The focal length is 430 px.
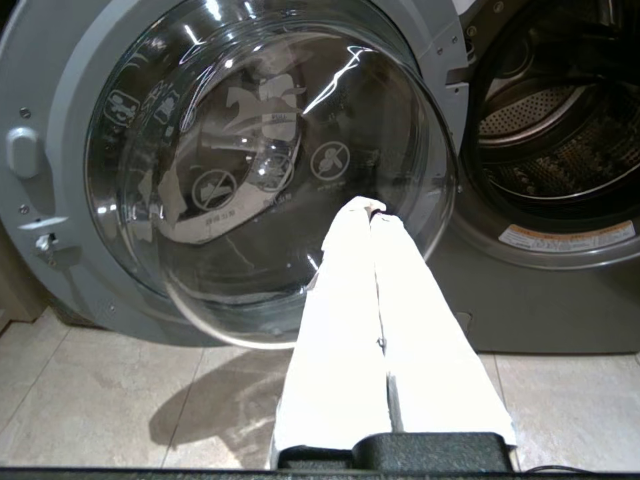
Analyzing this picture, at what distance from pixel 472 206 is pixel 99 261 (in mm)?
606

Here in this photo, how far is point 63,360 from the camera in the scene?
3.424ft

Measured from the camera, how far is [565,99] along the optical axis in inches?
44.53

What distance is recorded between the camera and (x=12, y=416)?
0.933 metres

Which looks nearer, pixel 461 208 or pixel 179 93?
pixel 179 93

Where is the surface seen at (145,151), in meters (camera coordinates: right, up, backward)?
(-0.166, 0.085, -0.415)

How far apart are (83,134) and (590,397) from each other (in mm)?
1067

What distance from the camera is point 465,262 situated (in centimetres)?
83.1

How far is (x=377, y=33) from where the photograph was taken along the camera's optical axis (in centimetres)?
45.3

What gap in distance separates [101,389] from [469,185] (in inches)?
35.42

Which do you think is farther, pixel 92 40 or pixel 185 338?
pixel 185 338

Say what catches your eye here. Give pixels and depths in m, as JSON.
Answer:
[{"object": "pale tiled floor", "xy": [103, 400], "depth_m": 0.961}]

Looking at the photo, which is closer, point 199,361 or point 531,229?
point 531,229

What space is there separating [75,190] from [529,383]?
0.964m

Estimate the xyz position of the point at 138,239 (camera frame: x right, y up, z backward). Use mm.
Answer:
(-191, 1, -458)

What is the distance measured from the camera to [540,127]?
46.18 inches

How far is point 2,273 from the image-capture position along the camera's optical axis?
3.216 feet

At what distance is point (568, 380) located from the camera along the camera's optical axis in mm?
969
